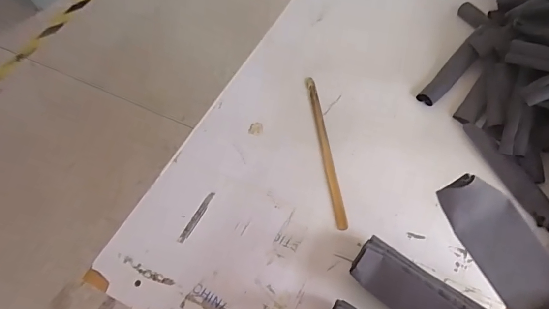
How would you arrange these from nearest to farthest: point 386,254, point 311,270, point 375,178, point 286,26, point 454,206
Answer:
1. point 454,206
2. point 386,254
3. point 311,270
4. point 375,178
5. point 286,26

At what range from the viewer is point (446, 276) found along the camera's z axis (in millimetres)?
472

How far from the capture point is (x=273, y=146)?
601 millimetres

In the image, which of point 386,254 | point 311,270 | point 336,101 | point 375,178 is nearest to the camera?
point 386,254

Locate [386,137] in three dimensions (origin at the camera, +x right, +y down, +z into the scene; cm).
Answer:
(18.1, -2.7, 58.8)

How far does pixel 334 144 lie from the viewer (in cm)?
58.8

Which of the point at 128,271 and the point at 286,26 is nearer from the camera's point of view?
the point at 128,271

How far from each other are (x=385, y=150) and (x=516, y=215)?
1.122 ft

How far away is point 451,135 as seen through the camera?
56.4 centimetres

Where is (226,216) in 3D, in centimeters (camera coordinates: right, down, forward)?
(-6.6, 8.8, 55.5)

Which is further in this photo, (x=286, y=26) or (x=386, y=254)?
(x=286, y=26)

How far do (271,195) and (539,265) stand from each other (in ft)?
1.215

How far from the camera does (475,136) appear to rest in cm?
54.9

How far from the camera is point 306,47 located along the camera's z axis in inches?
27.15

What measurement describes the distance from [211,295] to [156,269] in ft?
0.284

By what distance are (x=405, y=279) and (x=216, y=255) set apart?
0.825 ft

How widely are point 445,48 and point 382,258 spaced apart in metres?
0.423

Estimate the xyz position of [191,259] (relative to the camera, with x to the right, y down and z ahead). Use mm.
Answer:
(-109, 143, 534)

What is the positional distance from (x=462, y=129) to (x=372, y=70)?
18.7 cm

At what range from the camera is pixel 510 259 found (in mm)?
238

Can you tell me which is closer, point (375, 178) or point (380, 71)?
point (375, 178)

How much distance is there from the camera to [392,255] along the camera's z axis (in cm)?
45.3

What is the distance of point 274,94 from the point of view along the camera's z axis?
65.3cm
